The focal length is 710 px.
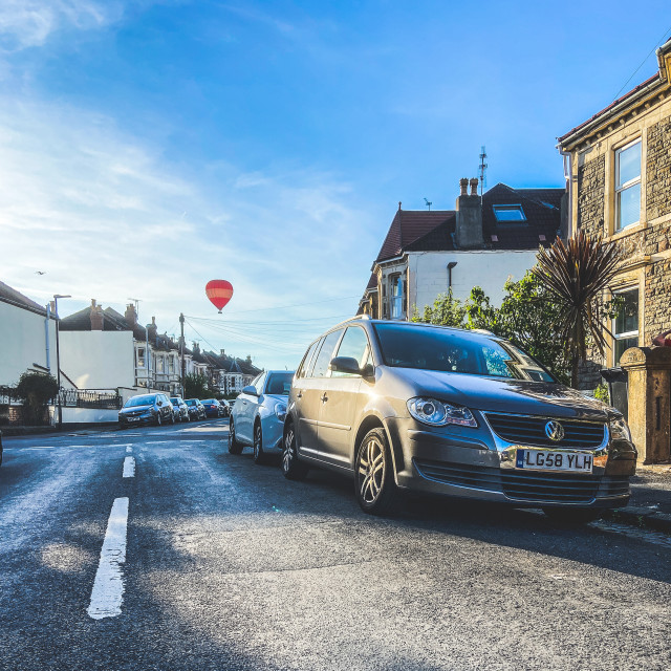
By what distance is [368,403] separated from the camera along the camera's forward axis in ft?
20.2

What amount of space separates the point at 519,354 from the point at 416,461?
238 centimetres

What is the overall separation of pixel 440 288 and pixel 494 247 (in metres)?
3.24

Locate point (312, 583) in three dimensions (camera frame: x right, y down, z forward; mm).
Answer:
(-123, 1350, 3883)

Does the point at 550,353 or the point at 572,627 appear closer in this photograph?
the point at 572,627

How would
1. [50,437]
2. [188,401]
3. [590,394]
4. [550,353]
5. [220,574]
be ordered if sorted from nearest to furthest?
[220,574], [590,394], [550,353], [50,437], [188,401]

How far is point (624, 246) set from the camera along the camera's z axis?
1574 cm

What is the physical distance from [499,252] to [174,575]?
3226 cm

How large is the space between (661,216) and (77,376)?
66.2 m

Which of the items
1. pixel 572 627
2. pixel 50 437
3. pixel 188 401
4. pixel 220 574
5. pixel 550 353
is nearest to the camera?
pixel 572 627

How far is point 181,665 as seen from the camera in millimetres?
2758

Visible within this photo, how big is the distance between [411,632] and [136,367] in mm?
74030

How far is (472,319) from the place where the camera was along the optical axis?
13.4 m

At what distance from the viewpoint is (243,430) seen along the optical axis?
38.5 feet

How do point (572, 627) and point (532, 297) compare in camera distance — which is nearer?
point (572, 627)

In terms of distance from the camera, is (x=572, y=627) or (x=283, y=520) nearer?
(x=572, y=627)

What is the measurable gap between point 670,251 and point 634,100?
367cm

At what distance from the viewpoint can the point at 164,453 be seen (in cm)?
1329

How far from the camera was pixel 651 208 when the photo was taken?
14.9m

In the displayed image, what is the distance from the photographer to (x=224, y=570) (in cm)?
418

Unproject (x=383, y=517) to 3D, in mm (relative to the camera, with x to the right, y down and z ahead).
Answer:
(390, 1486, 5824)

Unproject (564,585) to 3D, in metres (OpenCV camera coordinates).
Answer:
(1.27, 1.39, 3.95)

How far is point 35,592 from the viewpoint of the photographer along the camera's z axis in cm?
378
